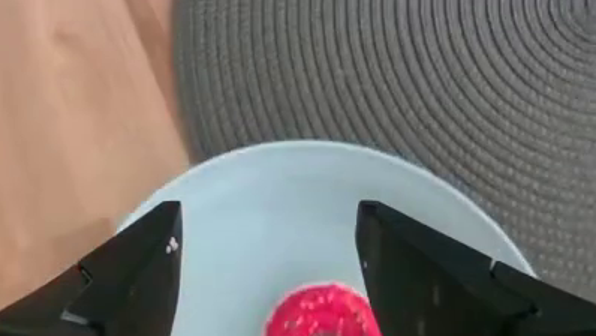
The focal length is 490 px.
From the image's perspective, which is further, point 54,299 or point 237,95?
point 237,95

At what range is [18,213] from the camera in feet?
0.68

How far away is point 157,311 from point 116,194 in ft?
0.46

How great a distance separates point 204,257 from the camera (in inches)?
8.12

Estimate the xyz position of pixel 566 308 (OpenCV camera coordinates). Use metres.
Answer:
(0.034, 0.018, 0.067)

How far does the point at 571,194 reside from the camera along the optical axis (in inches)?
8.55

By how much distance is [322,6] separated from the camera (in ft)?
0.73

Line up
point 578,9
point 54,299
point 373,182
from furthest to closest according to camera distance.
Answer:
point 578,9, point 373,182, point 54,299

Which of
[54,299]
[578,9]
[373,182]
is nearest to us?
[54,299]

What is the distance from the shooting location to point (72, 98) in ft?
0.70

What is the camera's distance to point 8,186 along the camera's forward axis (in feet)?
0.69

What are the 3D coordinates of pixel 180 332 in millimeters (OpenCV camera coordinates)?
(-50, 69, 204)

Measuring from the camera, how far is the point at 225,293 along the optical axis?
0.678ft

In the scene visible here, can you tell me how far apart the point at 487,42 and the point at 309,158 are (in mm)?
96

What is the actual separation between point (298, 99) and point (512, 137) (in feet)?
0.30

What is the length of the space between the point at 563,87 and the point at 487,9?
46mm

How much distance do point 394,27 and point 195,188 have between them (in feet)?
0.37

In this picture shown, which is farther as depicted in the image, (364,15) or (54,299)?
(364,15)

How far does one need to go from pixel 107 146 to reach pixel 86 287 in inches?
6.32

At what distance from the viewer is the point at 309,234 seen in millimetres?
208

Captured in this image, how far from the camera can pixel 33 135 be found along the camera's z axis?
8.34 inches

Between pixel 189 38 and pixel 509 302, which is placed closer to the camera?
pixel 509 302

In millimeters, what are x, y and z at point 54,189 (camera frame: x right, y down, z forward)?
(-110, 10, 210)
